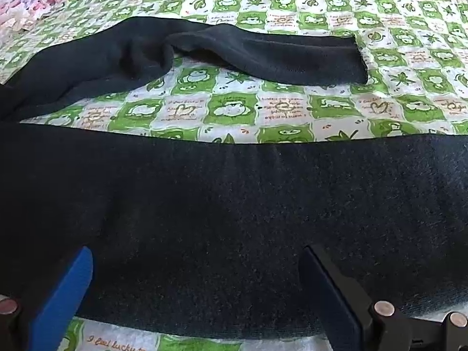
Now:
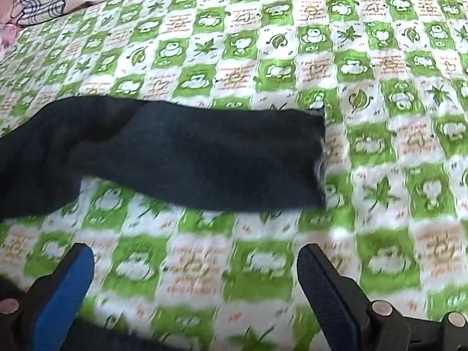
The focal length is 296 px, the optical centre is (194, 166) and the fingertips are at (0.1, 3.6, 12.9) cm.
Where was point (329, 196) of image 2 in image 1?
[368, 78]
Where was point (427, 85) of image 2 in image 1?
[422, 33]
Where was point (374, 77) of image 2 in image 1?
[384, 26]
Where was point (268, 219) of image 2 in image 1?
[328, 87]
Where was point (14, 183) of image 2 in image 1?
[90, 72]
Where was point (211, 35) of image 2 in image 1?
out of view
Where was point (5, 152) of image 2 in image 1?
[82, 49]
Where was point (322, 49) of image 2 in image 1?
[344, 9]
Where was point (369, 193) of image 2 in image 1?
[394, 78]
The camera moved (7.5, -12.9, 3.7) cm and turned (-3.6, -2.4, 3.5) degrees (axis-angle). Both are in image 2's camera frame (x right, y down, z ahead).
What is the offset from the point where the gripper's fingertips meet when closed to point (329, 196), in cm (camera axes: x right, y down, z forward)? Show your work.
In image 1: (368, 78)
Lens distortion: too large to triangulate
Depth by eye ≈ 18.7 cm
Right of the camera ≈ 9.2 cm
Down from the camera ≈ 2.0 cm
From the fingertips = (right, down, depth) - fingertips = (9.2, 2.0, 18.7) - (0.1, 3.6, 12.9) = (9.1, -1.6, 5.8) cm
Between the fingers? no
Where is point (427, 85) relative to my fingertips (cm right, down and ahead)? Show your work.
In image 1: (422, 33)
Lens distortion: too large to triangulate
Depth by eye ≈ 20.6 cm
Right of the camera ≈ 21.9 cm
Down from the camera ≈ -7.7 cm
From the fingertips = (right, down, depth) - fingertips = (21.9, -7.7, 20.6) - (0.1, 3.6, 12.9) = (21.8, -11.3, 7.7) cm
Between the fingers? no
